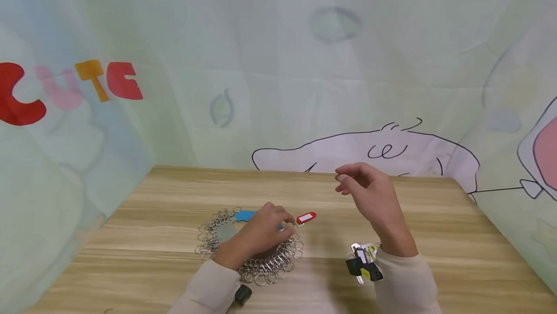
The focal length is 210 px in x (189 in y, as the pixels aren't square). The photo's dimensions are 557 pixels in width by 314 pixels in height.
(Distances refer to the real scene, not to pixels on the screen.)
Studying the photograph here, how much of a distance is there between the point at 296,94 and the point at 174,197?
0.450 m

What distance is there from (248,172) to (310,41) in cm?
43.7

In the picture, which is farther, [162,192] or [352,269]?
[162,192]

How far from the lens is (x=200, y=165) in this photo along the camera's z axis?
68.5cm

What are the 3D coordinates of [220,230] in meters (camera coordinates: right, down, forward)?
(-0.158, 0.196, 0.510)

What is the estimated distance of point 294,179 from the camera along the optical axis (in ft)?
2.173

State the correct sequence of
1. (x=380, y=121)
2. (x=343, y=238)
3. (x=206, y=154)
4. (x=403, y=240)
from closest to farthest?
(x=403, y=240) → (x=343, y=238) → (x=380, y=121) → (x=206, y=154)

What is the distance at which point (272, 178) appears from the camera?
2.174 ft

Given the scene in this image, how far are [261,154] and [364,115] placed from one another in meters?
0.321

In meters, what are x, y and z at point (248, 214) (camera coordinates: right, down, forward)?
(-0.100, 0.166, 0.551)

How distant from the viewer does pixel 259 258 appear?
0.458 m

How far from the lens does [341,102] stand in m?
0.543

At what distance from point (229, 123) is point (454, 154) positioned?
0.671 meters

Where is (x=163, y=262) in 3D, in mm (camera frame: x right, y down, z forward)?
(-258, 243, 444)

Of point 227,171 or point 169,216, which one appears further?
point 227,171

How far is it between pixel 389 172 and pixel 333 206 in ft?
0.829

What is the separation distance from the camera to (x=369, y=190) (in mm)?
319

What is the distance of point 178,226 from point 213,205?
95mm

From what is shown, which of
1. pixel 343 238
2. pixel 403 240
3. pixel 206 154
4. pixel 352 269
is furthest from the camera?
pixel 206 154

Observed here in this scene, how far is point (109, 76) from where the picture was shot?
501 mm

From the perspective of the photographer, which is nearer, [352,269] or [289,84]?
[352,269]

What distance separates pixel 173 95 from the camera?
538mm

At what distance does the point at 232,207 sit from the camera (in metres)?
0.569
